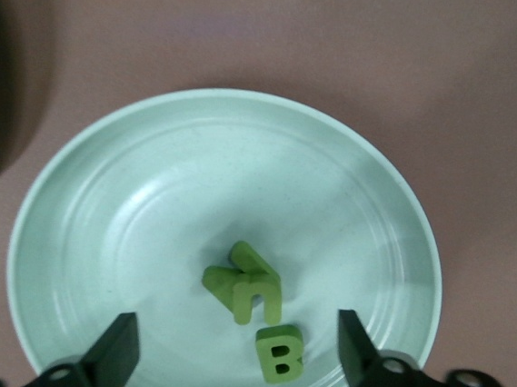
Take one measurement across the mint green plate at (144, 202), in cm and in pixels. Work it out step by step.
True size ~ 18.4 cm
Edge pixels: (10, 247), (435, 247)
Size in pixels = 435 - 10 = 425 px
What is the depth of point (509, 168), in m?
0.17
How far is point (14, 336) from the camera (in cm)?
20.2
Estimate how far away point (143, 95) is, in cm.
16.5
